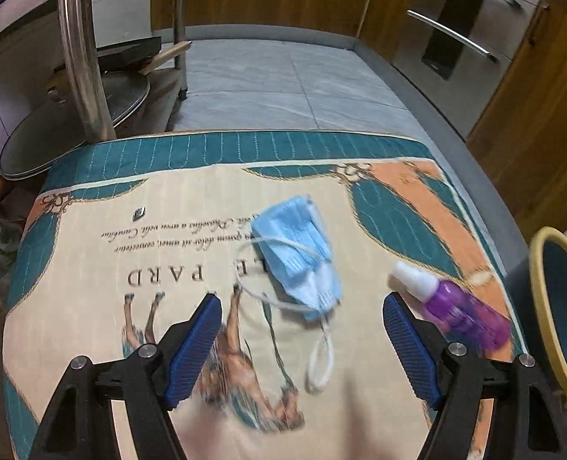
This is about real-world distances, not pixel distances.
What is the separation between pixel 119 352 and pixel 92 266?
2.94 inches

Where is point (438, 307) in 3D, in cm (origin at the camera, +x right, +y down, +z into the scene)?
(11.8, 6.0, 16.8)

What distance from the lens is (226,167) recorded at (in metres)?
0.245

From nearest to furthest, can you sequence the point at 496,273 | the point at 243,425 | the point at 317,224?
the point at 243,425 < the point at 317,224 < the point at 496,273

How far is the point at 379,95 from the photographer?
3.039 feet

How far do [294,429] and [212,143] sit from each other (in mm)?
266

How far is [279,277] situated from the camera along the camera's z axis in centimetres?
17.5

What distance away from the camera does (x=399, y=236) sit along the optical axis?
0.224m

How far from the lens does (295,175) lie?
25.0 cm

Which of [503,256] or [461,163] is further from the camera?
[461,163]

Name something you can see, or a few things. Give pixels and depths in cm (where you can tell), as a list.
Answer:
- purple spray bottle (461, 310): 15.8 cm
- yellow-rimmed teal bin (538, 275)
- grey tiled floor (282, 85): 85.2 cm
- quilted cloth (90, 259): 17.3 cm
- metal rack (77, 60)
- crumpled blue face mask (295, 250): 17.5 cm

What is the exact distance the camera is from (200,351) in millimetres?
87

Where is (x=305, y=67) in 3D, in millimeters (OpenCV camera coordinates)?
(85, -717, 992)

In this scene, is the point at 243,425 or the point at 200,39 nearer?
the point at 243,425

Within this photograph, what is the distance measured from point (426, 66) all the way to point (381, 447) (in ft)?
3.552

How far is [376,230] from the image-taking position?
226 millimetres

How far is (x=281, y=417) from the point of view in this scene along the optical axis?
13.3 cm

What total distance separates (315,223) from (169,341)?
0.133m
